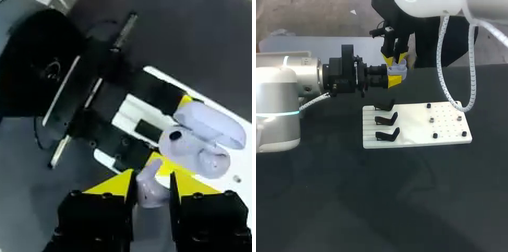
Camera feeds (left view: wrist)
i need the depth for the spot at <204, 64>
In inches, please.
12.3 inches
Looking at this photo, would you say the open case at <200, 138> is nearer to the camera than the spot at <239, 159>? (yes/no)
yes
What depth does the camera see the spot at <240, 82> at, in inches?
11.9 inches
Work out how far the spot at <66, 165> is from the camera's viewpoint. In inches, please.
14.1 inches
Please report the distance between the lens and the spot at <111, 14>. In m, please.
0.338 meters
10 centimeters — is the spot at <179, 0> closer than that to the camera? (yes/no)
no
